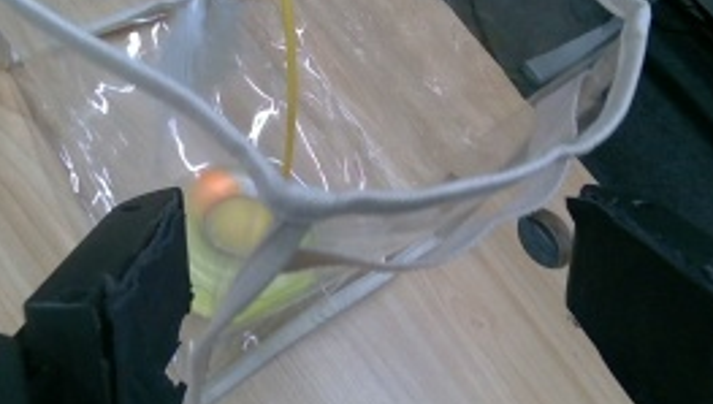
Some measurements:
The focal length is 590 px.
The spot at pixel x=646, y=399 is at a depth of 8 centimeters.
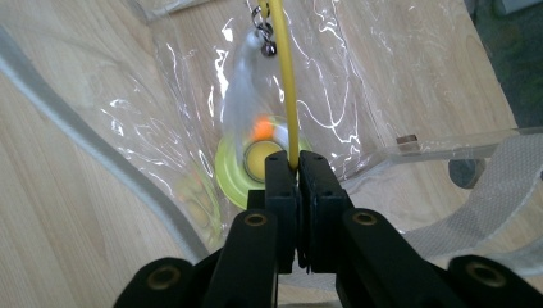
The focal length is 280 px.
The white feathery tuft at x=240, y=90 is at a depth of 29 centimeters.
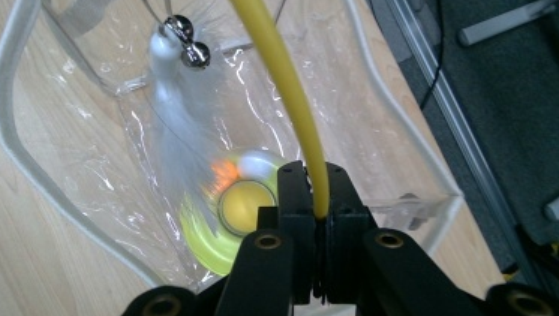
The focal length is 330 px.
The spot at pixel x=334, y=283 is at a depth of 8 centimeters.
